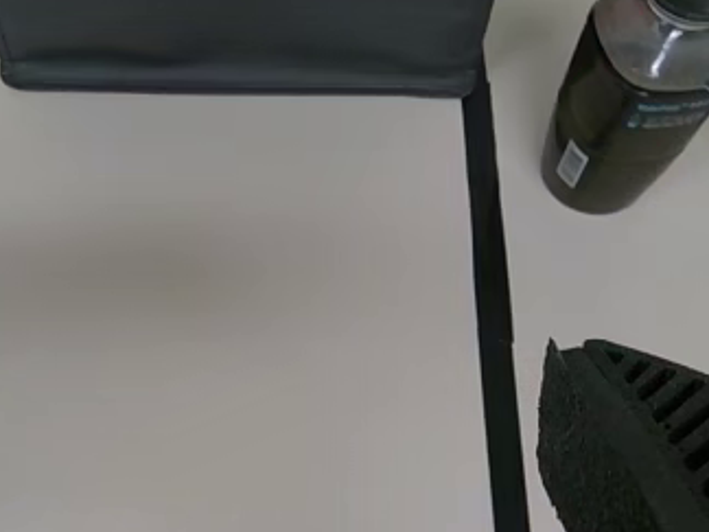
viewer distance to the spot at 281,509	42.8 cm
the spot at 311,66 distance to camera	53.9 cm
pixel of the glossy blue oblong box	Not in view
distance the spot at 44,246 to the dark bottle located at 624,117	32.2 cm
